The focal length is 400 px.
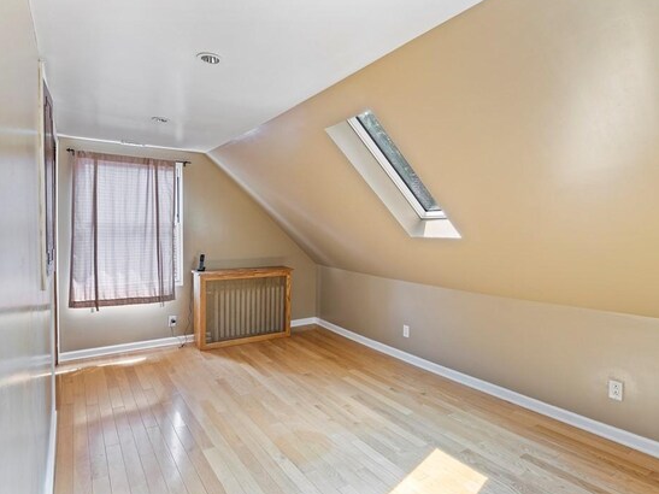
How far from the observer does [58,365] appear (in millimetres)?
3780

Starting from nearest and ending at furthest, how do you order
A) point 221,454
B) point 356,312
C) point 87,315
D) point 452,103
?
point 452,103 → point 221,454 → point 87,315 → point 356,312

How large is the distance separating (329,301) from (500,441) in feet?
9.76

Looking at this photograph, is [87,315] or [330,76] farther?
[87,315]

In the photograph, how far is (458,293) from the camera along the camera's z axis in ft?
11.7

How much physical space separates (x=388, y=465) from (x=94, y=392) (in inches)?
94.8

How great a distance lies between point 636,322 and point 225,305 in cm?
377

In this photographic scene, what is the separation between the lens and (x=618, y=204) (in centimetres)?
187

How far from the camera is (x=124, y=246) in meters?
4.09

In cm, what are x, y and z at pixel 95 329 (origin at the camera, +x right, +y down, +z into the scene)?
(-237, 84, 406)

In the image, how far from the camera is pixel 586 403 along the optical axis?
273 cm

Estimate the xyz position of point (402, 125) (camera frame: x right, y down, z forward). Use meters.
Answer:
(0.41, -0.68, 2.27)

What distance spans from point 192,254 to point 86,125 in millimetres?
1734

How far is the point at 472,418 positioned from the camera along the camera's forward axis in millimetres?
2842

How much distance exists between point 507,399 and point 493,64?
2549 mm

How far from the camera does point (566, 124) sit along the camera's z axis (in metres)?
1.68

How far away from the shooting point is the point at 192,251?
459 cm

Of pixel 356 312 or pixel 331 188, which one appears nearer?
pixel 331 188

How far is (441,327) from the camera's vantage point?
3694 millimetres

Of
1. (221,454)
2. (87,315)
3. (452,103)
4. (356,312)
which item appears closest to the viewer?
(452,103)

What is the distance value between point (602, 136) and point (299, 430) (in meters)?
2.36

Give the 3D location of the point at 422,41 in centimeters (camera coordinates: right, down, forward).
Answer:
(40, -89, 174)

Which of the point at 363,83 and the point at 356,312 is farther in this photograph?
the point at 356,312
